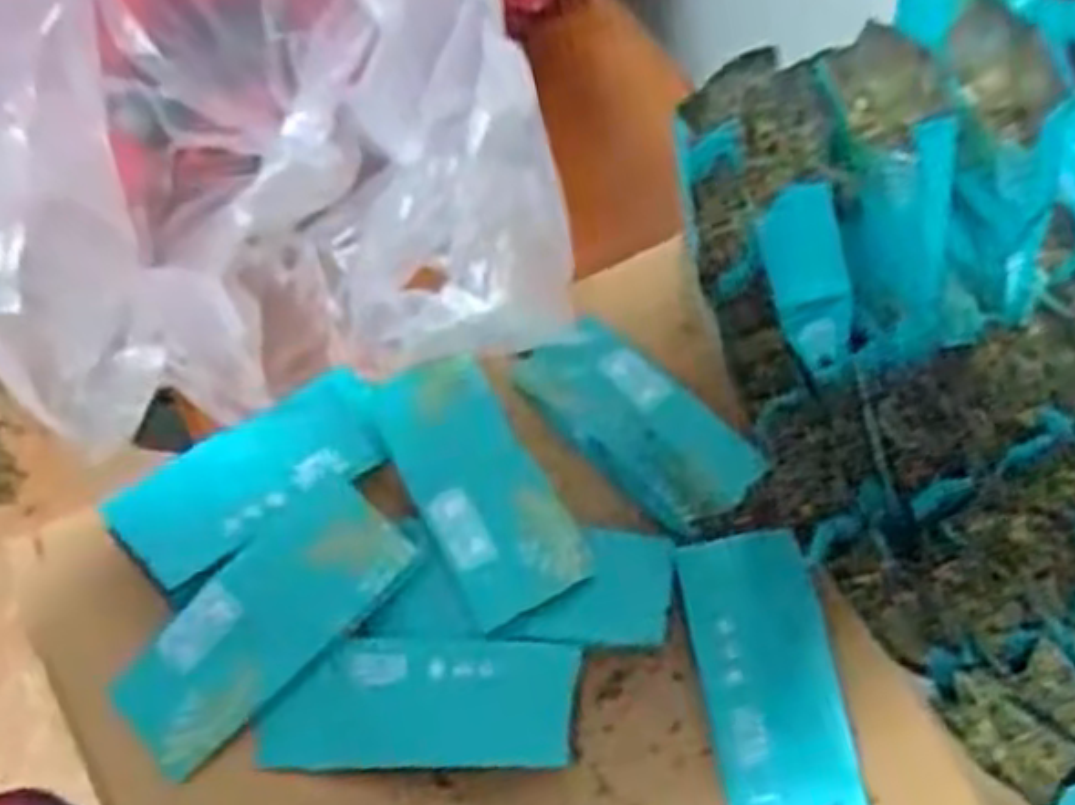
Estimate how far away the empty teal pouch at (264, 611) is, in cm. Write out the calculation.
Edge pixels: (141, 746), (378, 510)
Actual size ≈ 13.9 cm
Size in pixels = √((378 - 141)² + (746 - 510)²) = 334 px
Focal length ≈ 1250 px
Depth = focal length × actual size / size in pixels = 1250 × 13.9 / 334 = 52.0 cm
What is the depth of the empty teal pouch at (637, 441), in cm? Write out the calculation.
Edge pixels: (548, 341), (734, 513)
Actual size ≈ 11.5 cm
Size in pixels = √((734 - 548)² + (513 - 341)²) = 253 px
Depth = focal length × actual size / size in pixels = 1250 × 11.5 / 253 = 56.8 cm
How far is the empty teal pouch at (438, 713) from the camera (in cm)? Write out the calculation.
Edge pixels: (259, 721), (574, 721)
Actual size ≈ 12.9 cm
Size in pixels = 574 - 259 = 315 px
Depth = focal length × actual size / size in pixels = 1250 × 12.9 / 315 = 51.2 cm
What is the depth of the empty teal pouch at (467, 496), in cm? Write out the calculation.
Edge pixels: (419, 367), (543, 606)
Actual size ≈ 11.7 cm
Size in pixels = √((543 - 419)² + (606 - 367)²) = 269 px
Depth = focal length × actual size / size in pixels = 1250 × 11.7 / 269 = 54.4 cm
